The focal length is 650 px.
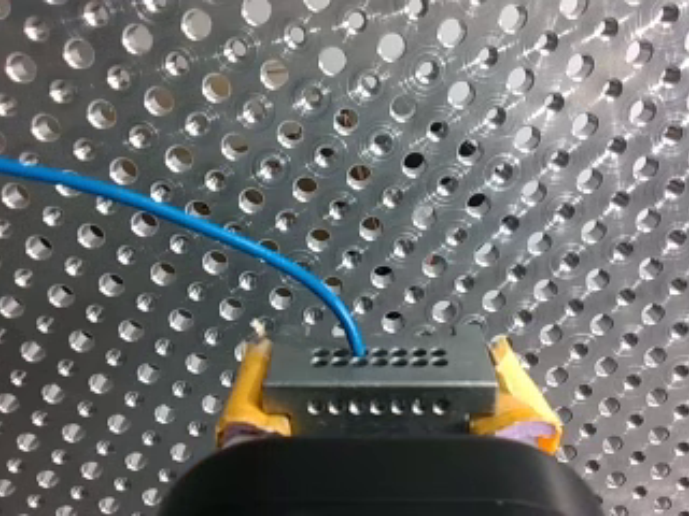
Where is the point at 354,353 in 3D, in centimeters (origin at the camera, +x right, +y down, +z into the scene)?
(0.2, 1.8, 12.2)

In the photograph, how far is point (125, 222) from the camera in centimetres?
23.9

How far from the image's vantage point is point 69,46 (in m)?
0.217

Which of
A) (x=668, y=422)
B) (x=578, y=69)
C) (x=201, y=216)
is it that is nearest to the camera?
(x=578, y=69)

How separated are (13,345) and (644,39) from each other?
0.839 ft

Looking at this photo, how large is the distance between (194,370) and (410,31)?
0.504 feet

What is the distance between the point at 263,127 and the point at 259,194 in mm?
24

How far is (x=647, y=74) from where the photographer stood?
218 millimetres

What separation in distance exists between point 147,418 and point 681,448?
230mm

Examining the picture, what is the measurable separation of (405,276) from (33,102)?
142mm

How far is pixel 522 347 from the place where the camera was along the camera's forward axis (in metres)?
0.258

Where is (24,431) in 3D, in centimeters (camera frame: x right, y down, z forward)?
(-13.2, 7.2, 27.3)

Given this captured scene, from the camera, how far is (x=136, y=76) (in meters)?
0.220

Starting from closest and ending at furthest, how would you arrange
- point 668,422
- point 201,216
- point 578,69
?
point 578,69
point 201,216
point 668,422

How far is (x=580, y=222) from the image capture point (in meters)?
0.238

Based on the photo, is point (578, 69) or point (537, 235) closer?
point (578, 69)

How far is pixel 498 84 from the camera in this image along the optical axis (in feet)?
0.722

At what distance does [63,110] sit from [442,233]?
138 millimetres

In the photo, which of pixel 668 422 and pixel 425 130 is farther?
pixel 668 422

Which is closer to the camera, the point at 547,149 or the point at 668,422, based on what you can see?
the point at 547,149

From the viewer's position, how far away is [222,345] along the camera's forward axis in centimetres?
25.8

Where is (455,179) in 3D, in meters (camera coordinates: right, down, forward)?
(0.040, -0.028, 0.233)

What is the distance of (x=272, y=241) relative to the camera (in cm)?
24.3
